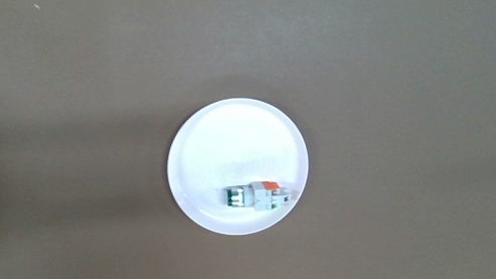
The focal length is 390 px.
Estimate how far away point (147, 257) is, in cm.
56.4
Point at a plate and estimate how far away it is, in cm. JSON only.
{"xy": [238, 142], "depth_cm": 51.1}
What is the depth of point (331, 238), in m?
0.56
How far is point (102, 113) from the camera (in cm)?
50.6
